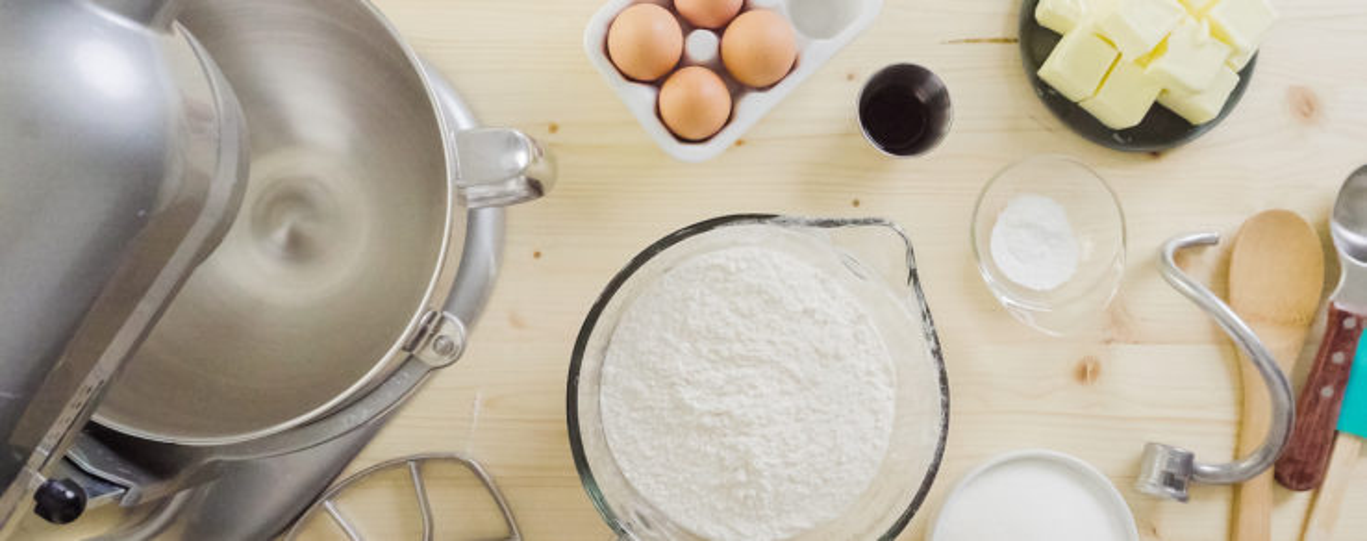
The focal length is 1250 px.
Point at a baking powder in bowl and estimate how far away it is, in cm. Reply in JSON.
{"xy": [1036, 243], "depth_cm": 71.5}
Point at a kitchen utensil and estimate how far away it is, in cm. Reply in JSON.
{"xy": [1182, 462], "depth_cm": 69.1}
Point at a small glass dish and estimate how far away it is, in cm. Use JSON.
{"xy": [1088, 234], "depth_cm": 71.9}
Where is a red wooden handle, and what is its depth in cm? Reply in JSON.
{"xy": [1321, 404], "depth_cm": 70.8}
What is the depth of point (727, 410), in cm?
61.9
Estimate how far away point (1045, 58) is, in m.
0.709
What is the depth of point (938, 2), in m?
0.716
